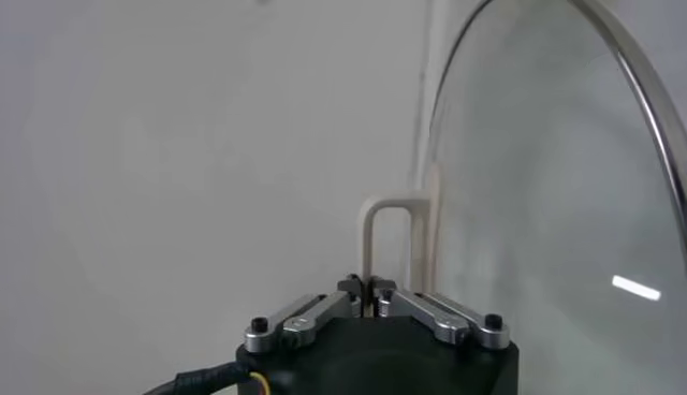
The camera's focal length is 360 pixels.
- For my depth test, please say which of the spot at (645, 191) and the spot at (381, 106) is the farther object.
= spot at (381, 106)
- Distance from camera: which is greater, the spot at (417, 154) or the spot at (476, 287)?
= spot at (417, 154)
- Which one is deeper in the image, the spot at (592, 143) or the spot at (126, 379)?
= spot at (126, 379)
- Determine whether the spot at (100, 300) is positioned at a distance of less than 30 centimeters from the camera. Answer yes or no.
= No.
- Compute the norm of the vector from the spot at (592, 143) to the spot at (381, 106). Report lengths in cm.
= 43.1
